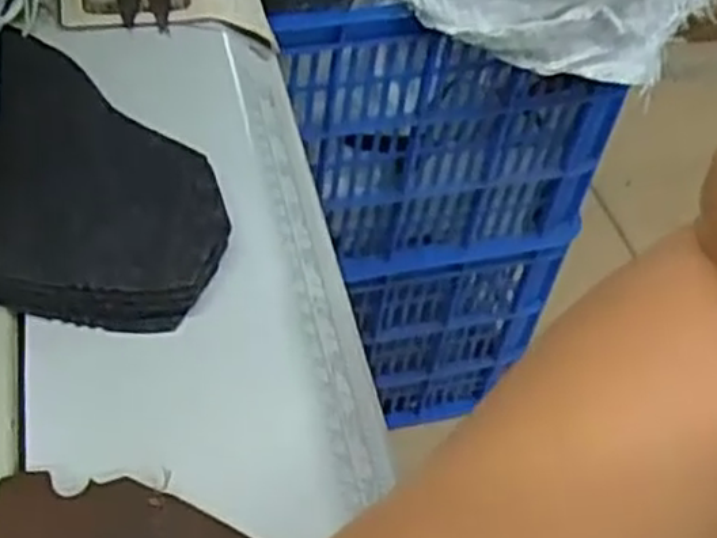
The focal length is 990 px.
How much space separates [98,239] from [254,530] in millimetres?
116

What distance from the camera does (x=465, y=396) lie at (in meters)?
1.159

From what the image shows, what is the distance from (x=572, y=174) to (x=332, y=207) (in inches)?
9.04

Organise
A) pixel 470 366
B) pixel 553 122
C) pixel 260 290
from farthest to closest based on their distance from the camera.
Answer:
pixel 470 366, pixel 553 122, pixel 260 290

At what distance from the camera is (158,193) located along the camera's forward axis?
1.175 ft

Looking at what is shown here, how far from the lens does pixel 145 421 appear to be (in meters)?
0.313

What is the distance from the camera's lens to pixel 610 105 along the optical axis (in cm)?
87.4

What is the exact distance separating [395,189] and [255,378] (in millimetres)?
549

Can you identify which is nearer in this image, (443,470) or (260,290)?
(443,470)

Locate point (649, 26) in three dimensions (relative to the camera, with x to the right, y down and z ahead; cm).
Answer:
(21.2, -17.8, 74.7)

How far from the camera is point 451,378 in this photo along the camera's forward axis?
111.3 cm

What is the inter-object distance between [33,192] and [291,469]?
139 millimetres

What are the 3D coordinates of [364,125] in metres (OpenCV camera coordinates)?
(0.004, -0.118, 0.815)

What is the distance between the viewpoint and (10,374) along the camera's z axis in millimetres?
320

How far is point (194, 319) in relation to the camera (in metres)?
0.343

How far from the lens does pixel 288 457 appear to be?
0.316 metres

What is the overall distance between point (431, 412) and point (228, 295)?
81.8cm

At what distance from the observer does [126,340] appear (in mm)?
336

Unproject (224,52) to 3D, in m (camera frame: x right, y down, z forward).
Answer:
(-0.062, -0.100, 0.450)

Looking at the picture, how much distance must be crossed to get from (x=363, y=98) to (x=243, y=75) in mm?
364

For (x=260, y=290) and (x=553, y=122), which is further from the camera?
(x=553, y=122)

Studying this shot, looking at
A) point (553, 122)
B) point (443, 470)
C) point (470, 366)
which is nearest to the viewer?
point (443, 470)
